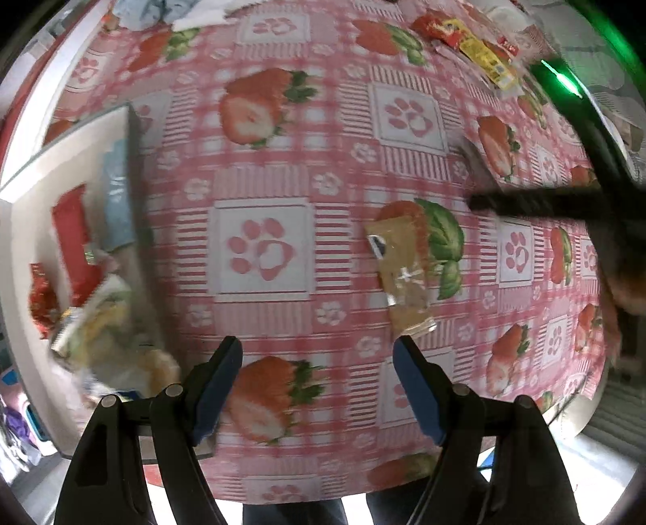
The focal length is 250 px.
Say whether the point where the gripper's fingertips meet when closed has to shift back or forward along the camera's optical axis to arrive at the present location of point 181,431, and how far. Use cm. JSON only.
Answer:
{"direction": "back", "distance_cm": 7.8}

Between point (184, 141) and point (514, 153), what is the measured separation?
0.34 meters

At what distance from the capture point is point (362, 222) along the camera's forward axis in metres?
0.17

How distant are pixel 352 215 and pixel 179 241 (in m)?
0.13

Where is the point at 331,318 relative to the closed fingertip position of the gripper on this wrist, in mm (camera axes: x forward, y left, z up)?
(45, -10, 4)

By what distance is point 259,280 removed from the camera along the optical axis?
0.17 m

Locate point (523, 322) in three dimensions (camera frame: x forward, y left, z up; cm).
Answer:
(20.3, -23.0, -5.2)

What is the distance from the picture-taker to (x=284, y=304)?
17.1cm

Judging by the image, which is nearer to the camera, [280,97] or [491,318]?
[280,97]

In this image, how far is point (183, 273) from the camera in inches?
6.33

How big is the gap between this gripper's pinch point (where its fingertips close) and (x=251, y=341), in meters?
0.06

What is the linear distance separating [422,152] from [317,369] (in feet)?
0.65

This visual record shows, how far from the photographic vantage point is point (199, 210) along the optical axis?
160 millimetres

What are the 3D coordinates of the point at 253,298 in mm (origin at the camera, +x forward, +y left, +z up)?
(168, 44, -16)

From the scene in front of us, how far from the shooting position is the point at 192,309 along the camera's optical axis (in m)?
0.16

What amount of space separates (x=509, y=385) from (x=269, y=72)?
1.336ft

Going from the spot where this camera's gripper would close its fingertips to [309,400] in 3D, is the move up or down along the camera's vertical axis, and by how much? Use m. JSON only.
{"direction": "down", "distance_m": 0.062}

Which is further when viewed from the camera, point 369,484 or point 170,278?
point 369,484

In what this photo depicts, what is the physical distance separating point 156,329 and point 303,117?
0.18 m

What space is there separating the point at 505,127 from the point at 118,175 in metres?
0.40

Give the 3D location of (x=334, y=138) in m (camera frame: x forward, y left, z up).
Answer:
(0.170, -0.013, 0.105)

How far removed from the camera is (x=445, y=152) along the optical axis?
0.597ft

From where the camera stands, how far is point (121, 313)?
0.11m

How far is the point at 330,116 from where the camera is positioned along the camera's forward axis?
0.553 feet

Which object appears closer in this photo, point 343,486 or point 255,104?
point 255,104
